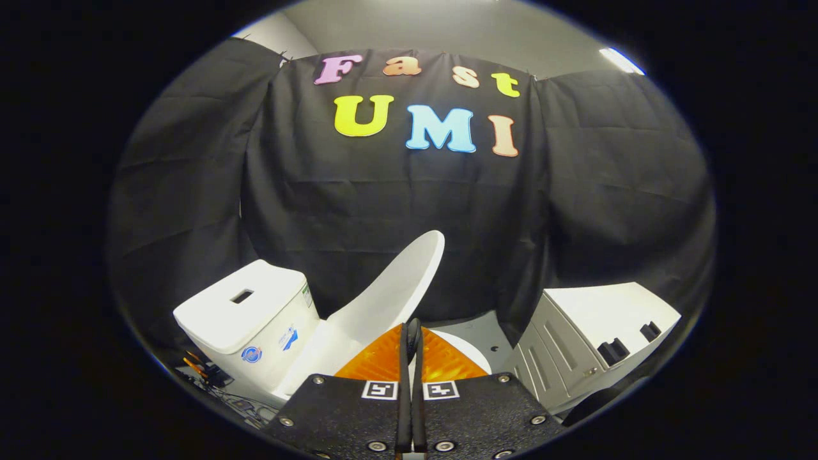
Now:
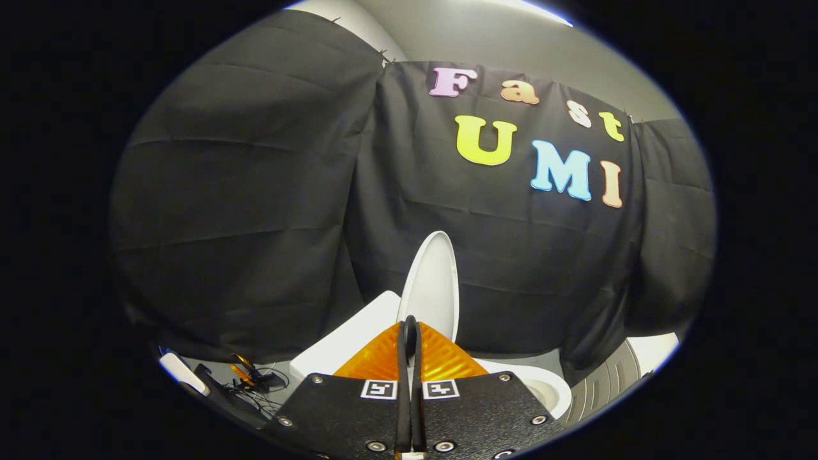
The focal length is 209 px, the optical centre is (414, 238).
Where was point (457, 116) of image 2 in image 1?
[336, 98]
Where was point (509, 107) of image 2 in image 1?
[389, 81]
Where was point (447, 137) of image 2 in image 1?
[325, 119]
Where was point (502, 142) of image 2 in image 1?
[378, 113]
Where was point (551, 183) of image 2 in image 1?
[428, 141]
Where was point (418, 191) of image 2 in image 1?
[299, 172]
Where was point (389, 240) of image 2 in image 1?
[282, 222]
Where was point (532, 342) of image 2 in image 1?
[458, 306]
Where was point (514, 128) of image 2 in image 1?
[390, 98]
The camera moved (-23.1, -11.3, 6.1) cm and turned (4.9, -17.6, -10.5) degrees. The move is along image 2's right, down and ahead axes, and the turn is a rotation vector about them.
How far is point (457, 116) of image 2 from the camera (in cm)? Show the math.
Same point in image 1: (336, 98)
Lens distortion: too large to triangulate
Estimated depth ~ 96.6 cm
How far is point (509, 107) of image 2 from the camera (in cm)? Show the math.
Same point in image 1: (389, 81)
Lens distortion: too large to triangulate
Estimated depth ~ 90.8 cm
